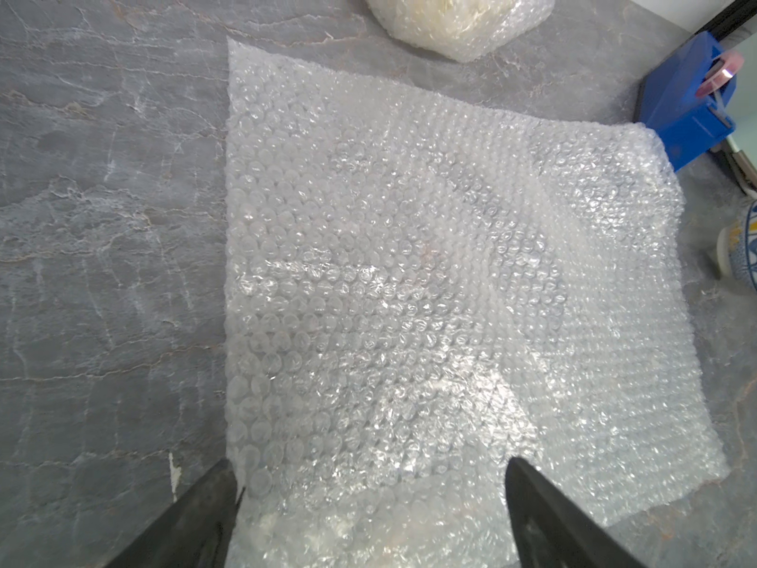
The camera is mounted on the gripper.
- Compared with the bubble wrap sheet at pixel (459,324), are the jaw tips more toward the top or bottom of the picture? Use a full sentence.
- The jaw tips are nearer the bottom of the picture than the bubble wrap sheet at pixel (459,324).
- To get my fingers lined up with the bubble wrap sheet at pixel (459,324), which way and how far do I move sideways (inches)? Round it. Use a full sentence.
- To line the gripper up with the bubble wrap sheet at pixel (459,324), it needs to move 2 in to the right.
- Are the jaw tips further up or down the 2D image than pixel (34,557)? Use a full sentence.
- The jaw tips are further up in the 2D image.
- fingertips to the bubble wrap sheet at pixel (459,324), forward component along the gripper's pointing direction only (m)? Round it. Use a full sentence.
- The bubble wrap sheet at pixel (459,324) lies ahead of the gripper tips, along the gripper axis, by 0.11 m.
